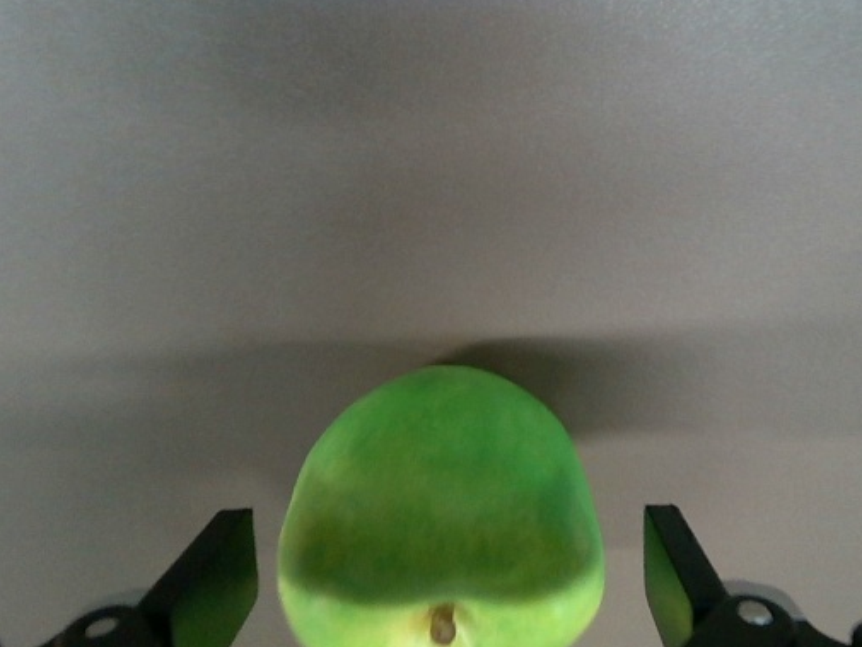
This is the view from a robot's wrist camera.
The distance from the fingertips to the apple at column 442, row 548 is 2.6 centimeters.
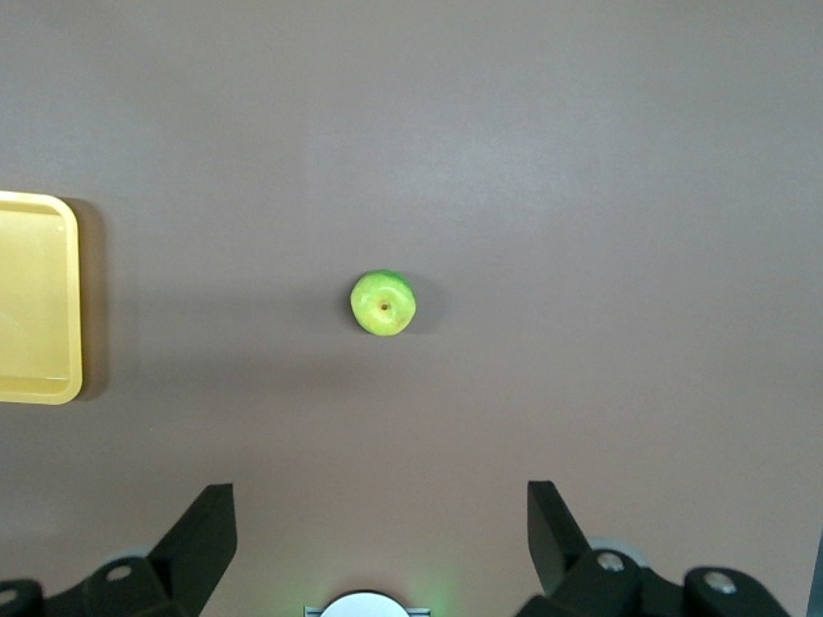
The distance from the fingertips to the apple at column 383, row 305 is 43.6 centimeters.
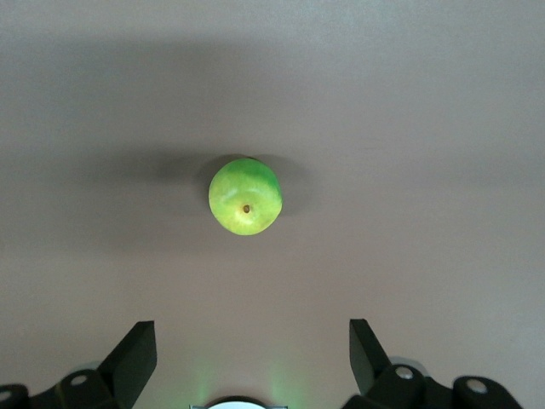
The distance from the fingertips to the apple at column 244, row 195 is 18.7 centimeters.
